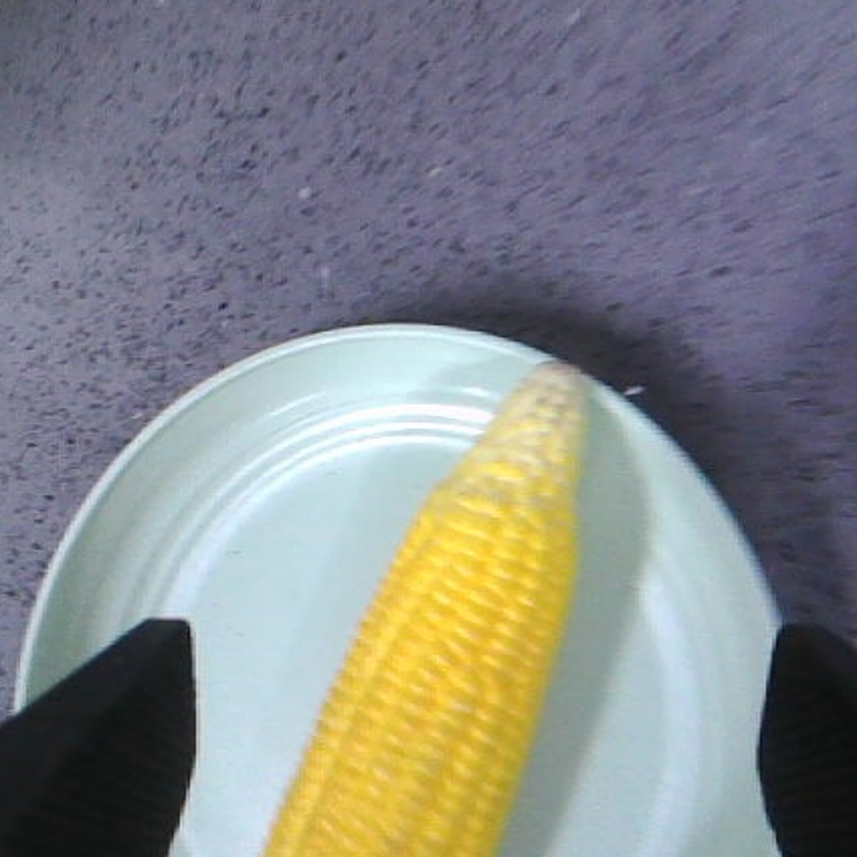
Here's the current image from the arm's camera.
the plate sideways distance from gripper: 0.063 meters to the left
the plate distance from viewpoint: 0.272 meters
